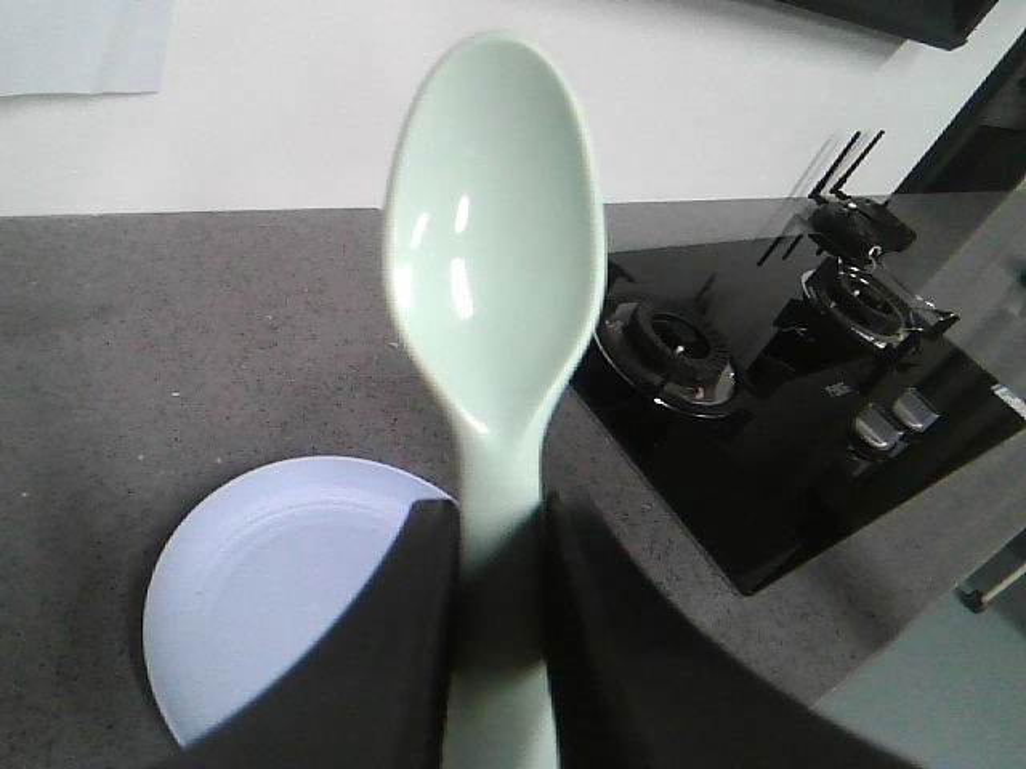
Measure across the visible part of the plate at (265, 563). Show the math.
Actual size ≈ 18.5 cm
Edges: (149, 680), (368, 461)
Size in the image = √((368 - 149)² + (680 - 461)²) = 310 px
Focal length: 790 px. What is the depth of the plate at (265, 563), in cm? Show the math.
Depth = focal length · actual size / size in the image = 790 · 18.5 / 310 = 47.1 cm
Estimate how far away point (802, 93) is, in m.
1.146
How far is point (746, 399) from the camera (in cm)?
81.5
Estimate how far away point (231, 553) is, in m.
0.463
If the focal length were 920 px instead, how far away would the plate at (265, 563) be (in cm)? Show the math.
Depth = focal length · actual size / size in the image = 920 · 18.5 / 310 = 54.9 cm
